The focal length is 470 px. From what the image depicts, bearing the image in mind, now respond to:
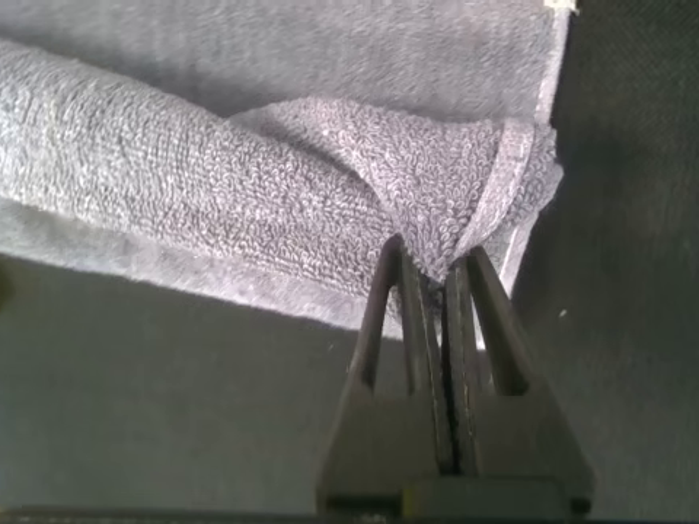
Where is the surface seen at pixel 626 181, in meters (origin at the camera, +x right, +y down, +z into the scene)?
(0.109, -0.032, 0.177)

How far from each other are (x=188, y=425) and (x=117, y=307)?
0.082 m

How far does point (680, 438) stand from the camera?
0.700 ft

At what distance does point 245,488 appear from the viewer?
0.302 m

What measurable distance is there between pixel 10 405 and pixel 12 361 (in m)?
0.039

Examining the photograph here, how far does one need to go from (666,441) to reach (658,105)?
0.160 meters

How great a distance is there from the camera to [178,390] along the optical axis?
0.283m

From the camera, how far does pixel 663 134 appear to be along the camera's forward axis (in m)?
0.167

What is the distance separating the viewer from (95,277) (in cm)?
26.7

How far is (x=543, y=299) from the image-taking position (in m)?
0.204

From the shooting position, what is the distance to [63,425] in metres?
0.320

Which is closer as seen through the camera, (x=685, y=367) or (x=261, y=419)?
(x=685, y=367)

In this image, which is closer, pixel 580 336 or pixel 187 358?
pixel 580 336

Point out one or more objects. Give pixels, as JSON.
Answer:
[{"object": "grey towel", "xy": [220, 160]}]

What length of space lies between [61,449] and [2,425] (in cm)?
4.4

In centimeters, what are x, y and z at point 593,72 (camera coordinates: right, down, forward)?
(9.0, -7.0, 16.6)

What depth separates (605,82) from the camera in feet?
0.546
